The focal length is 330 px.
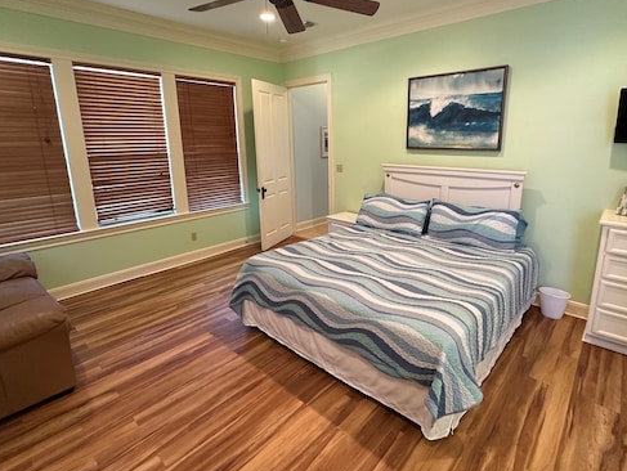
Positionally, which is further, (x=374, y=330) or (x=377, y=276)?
(x=377, y=276)

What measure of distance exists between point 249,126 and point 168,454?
12.2 feet

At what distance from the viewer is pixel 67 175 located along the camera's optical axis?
3.29 metres

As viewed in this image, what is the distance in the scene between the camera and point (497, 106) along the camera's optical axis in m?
2.77

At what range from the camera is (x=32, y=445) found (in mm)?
1888

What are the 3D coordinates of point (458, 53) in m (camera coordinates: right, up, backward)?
(1.40, 1.75, -2.91)

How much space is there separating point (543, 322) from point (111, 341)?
11.3 feet

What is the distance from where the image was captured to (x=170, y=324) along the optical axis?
291cm

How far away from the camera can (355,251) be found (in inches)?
107

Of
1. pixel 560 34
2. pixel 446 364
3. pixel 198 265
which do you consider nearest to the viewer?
pixel 446 364

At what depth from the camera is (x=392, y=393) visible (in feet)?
6.11

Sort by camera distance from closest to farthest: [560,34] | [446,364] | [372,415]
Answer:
1. [446,364]
2. [372,415]
3. [560,34]

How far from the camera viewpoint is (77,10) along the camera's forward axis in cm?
298

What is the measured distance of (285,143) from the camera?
15.2 feet

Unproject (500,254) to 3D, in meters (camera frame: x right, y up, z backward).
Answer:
(1.50, -0.14, -2.54)

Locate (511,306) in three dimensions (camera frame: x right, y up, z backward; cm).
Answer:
(134, -47, -216)

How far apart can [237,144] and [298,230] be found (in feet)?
5.50

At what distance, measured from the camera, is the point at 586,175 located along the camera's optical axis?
2.44 metres

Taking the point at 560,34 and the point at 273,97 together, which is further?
the point at 273,97

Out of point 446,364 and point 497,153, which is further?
point 497,153

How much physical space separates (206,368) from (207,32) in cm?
354

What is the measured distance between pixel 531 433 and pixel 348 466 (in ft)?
3.17

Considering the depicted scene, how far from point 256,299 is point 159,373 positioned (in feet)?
2.51
